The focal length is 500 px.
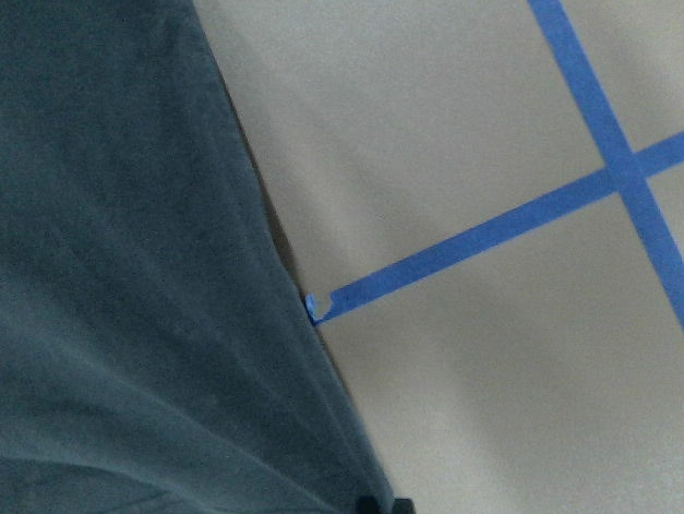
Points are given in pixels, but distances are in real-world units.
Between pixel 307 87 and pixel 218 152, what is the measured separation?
1.72 inches

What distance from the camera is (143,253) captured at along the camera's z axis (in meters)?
0.194

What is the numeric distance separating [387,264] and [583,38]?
110 mm

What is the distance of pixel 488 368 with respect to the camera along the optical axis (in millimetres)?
195

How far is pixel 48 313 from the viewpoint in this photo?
0.630 ft

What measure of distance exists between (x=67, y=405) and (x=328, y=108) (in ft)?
0.509

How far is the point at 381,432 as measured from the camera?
202mm

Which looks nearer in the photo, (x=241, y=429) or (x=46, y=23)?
(x=241, y=429)

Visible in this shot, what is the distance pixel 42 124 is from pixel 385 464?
0.194 metres

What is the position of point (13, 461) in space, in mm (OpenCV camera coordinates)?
(-136, 85, 208)

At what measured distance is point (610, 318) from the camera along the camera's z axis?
0.187 metres

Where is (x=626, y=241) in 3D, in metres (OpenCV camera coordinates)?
(0.104, -0.006, 0.185)

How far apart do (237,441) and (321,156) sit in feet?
0.367

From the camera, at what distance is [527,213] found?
0.620 ft

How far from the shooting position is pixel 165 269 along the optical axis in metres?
0.193

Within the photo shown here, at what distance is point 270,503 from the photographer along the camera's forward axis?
181 millimetres

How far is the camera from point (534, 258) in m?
0.190

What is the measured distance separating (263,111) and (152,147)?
46 millimetres

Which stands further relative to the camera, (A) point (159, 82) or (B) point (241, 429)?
(A) point (159, 82)

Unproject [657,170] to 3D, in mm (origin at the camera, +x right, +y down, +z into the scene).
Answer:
(114, -31, 182)
